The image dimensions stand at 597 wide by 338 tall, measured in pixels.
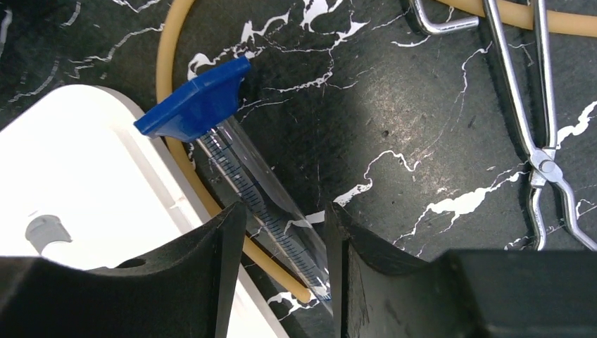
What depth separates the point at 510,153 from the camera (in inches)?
5.71

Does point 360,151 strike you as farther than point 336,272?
Yes

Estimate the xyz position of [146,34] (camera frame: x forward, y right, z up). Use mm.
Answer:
(153, -78, 70)

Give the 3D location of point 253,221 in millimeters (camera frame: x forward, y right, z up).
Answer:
(173, -26, -28)

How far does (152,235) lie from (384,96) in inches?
5.96

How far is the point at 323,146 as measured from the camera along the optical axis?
0.157 meters

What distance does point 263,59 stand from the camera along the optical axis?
149mm

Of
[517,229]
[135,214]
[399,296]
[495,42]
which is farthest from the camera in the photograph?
[135,214]

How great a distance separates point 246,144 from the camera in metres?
0.153

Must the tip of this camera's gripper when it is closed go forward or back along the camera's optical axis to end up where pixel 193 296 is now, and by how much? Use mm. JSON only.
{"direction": "back", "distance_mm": 75}

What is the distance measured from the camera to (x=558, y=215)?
15.0cm

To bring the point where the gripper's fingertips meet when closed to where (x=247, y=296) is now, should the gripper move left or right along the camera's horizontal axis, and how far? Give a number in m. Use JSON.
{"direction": "left", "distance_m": 0.022}

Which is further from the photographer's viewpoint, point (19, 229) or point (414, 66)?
point (19, 229)

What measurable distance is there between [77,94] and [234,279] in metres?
0.122

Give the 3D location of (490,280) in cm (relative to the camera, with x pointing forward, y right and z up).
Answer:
(3.2, 2.0, -1.2)

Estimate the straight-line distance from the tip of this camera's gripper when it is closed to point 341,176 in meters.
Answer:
0.035

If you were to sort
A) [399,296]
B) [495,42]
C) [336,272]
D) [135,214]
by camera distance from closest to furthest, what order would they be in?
[399,296] < [336,272] < [495,42] < [135,214]

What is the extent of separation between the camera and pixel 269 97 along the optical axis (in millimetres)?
154

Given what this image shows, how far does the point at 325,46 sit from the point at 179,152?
0.094 meters

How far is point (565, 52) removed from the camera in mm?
131

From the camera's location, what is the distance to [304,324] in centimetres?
18.7

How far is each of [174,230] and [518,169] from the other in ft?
0.602

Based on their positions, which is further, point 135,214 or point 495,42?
point 135,214

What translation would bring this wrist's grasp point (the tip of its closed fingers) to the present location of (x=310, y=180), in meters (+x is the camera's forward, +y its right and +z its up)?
(0.013, 0.014, 0.013)

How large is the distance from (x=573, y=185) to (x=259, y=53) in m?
0.165

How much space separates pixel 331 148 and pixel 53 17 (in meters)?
0.160

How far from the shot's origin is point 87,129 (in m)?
0.164
